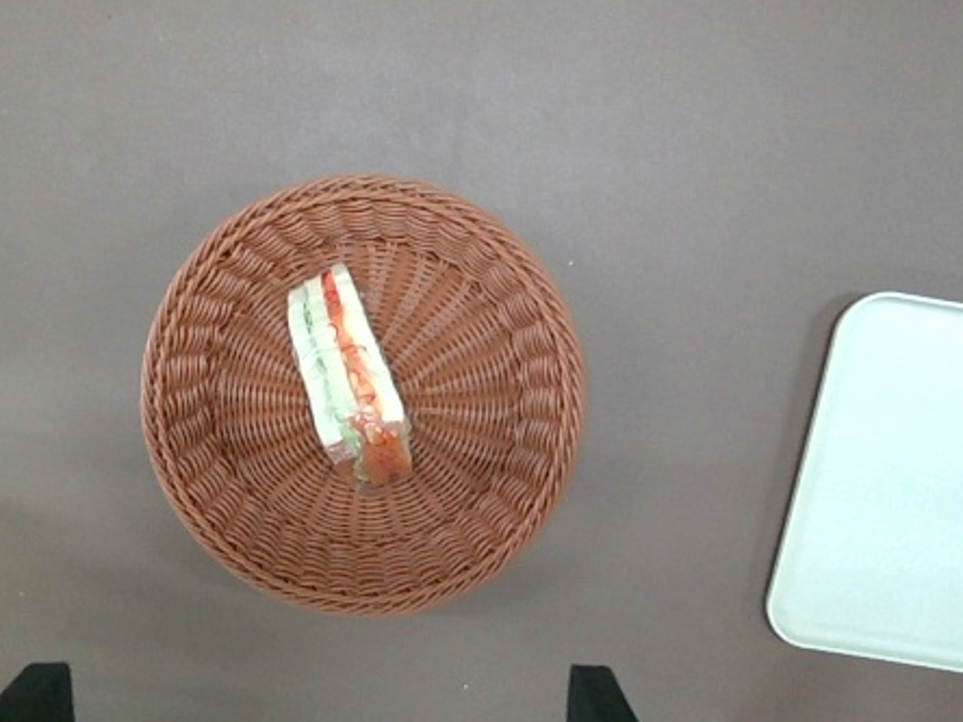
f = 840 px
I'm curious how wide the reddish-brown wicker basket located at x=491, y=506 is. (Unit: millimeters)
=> 293 mm
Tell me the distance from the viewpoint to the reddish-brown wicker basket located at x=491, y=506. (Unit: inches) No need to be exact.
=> 23 in
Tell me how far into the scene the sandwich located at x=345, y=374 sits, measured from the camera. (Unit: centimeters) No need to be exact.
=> 50 cm
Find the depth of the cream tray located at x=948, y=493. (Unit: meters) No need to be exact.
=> 0.60 m
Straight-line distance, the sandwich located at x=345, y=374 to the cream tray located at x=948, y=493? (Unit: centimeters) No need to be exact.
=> 45 cm
